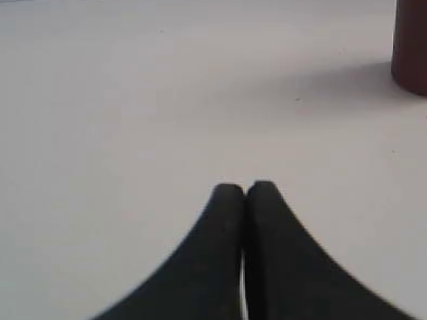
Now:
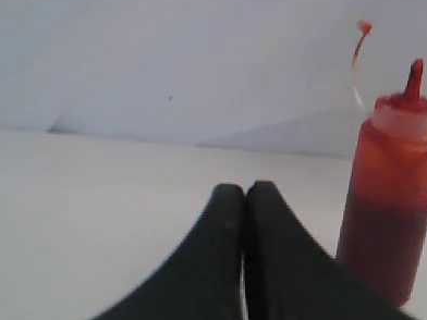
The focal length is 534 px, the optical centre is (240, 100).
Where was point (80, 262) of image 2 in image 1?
[135, 107]
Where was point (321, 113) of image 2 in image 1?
out of view
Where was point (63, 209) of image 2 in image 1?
[110, 63]
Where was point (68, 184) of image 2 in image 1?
[109, 40]
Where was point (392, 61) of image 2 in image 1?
out of view
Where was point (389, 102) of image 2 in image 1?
out of view
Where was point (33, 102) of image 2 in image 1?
out of view
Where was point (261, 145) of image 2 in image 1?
out of view
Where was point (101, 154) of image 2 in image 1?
[136, 6]
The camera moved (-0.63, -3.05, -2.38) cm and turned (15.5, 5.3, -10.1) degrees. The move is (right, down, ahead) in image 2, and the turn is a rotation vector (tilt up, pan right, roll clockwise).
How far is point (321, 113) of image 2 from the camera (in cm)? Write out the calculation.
In image 1: out of view, so can't triangulate
Estimated depth: about 69.3 cm
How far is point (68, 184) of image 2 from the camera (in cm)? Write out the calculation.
In image 1: (109, 40)
Lens distortion: small
With the camera's turn undone = (109, 40) rotated by (-15.5, -5.3, 10.1) degrees = (55, 158)
Disparity in y = 158 - 184 = -26 px
Pixels from centre = 158 - 100 = 58 px
Depth = (focal length * move down - pixels from centre * move ahead) / disparity = (534 * (-3.05) - 58 * (-2.38)) / (-26) = (-1628.7 - (-138.04)) / (-26) = -1490.66 / (-26) = 57.3 cm
